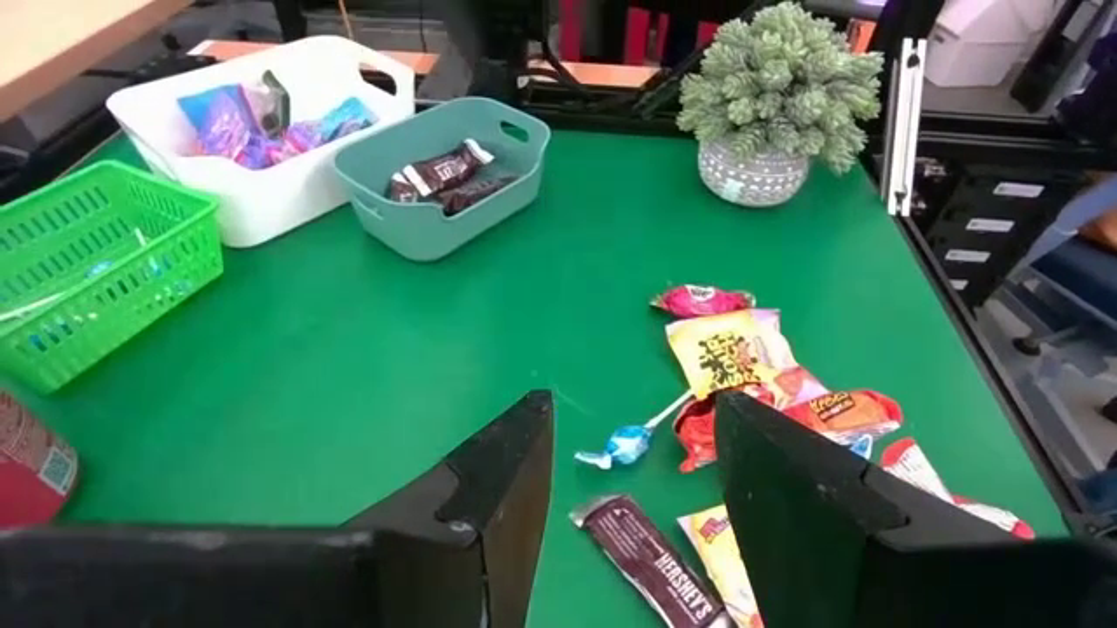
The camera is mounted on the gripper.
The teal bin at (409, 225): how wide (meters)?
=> 0.160 m
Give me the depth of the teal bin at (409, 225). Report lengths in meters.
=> 0.383 m
